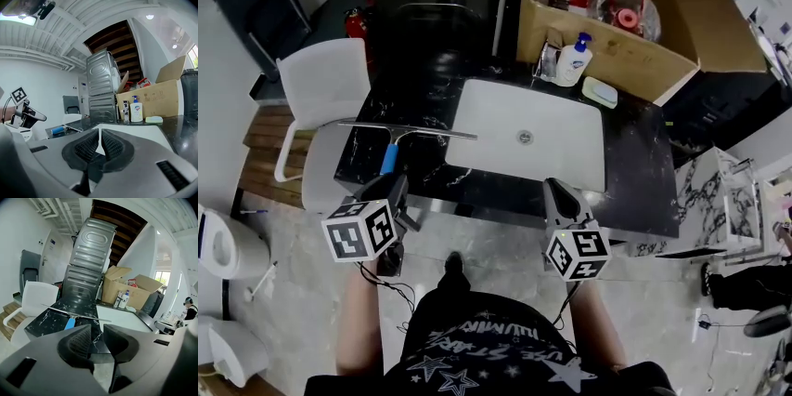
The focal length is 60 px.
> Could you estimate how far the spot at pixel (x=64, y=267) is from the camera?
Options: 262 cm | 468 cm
262 cm
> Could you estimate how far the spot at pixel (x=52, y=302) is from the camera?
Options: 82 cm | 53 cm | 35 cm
53 cm
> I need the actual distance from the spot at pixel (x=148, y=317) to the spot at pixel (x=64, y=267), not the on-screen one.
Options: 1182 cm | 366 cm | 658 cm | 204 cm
366 cm
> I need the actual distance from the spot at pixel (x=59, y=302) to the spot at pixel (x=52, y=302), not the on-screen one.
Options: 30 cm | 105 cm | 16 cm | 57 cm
30 cm
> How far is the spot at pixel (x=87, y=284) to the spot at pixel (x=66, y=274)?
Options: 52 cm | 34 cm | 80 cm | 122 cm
34 cm
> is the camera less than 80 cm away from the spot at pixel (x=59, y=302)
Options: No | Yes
Yes
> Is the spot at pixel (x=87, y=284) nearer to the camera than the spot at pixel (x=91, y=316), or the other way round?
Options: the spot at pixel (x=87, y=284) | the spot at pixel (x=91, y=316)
the spot at pixel (x=91, y=316)
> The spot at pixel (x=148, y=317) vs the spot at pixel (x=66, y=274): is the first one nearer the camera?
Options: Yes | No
Yes
